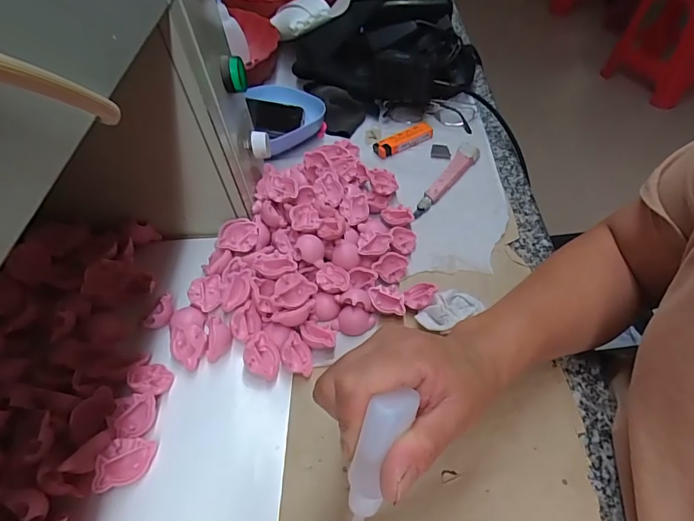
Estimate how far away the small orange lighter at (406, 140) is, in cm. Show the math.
Edge pixels: (374, 152), (431, 127)
Actual size ≈ 7.9 cm
Size in pixels = sqrt((431 - 374)^2 + (152 - 127)^2) = 62 px
Focal length ≈ 430 px
Distance from the camera = focal length * actual size / size in pixels = 430 * 7.9 / 62 = 54.8 cm
